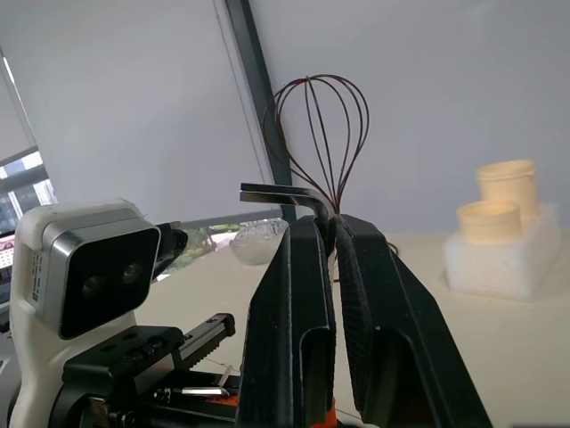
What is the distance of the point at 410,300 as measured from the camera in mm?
65

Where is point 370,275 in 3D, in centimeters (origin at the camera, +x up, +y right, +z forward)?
(-1.2, 1.7, 6.8)

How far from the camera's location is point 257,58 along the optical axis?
2.681 ft

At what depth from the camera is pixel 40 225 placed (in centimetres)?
11.3

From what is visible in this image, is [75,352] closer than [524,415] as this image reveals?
Yes

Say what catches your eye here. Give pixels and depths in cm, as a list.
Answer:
- loose hex key (283, 192): 10.9 cm

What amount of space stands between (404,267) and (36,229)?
0.367 feet

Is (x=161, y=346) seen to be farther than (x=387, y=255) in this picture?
Yes

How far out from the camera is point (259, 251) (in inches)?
26.74

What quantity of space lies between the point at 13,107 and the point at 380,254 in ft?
5.456

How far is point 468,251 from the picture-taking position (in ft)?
1.206

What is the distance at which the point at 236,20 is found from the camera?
2.647 feet

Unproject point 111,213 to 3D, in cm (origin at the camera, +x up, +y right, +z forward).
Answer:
(0.0, -6.4, 13.3)

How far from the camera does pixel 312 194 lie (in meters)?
0.106

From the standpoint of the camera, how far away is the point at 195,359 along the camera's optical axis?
0.503ft

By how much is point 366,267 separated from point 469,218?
1.199ft

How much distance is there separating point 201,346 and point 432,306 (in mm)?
119

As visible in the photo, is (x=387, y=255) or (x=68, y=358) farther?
(x=68, y=358)
